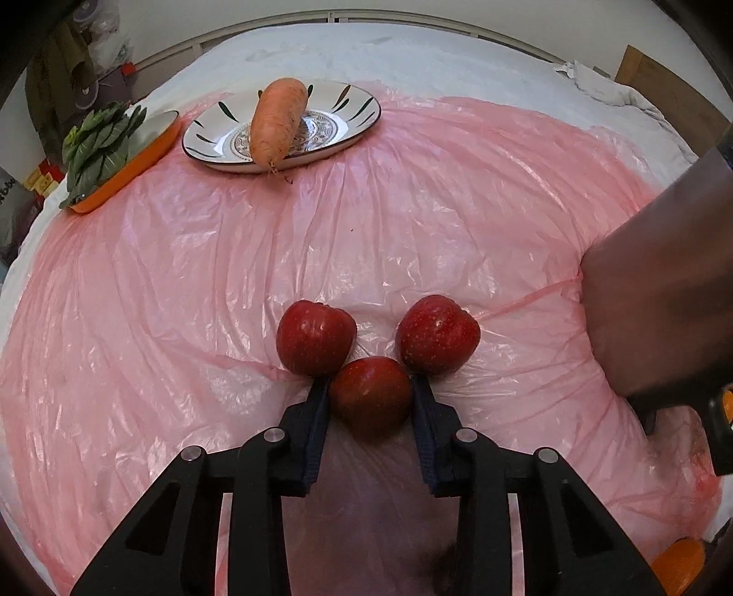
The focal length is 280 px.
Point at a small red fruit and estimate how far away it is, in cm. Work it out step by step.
Position in the image: (314, 340)
Endpoints: (277, 328), (349, 351)
Size in pixels = √((349 - 277)² + (351 - 328)²) = 76 px
Real size ≈ 3.0 cm
Depth = focal length · real size / size in pixels = 280 · 3.0 / 76 = 11.1 cm
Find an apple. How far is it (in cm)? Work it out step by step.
Position in the image: (370, 394)
Endpoints: (345, 424), (402, 367)
Size in pixels = √((402 - 345)² + (424 - 367)²) = 81 px
Real size ≈ 3.1 cm
Depth = focal length · real size / size in pixels = 280 · 3.1 / 81 = 10.7 cm
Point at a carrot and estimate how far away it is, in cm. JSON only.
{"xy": [281, 106], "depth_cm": 17.2}
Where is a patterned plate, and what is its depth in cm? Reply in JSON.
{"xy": [342, 113], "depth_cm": 24.0}
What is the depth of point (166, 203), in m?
0.15
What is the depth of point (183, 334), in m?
0.11
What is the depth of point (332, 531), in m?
0.08
